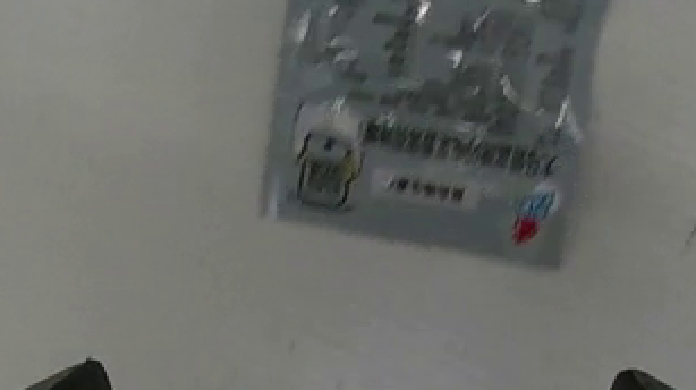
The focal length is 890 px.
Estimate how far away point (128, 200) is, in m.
0.275
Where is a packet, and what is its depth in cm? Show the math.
Pixel: (445, 39)
Endpoints: (283, 27), (590, 74)
Size in the image = √((590 − 283)² + (74 − 27)²) = 311 px
Real size ≈ 8.8 cm
Depth = focal length × real size ÷ size in the image = 890 × 8.8 ÷ 311 = 25.2 cm
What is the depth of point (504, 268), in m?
0.258
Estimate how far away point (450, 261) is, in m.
0.261
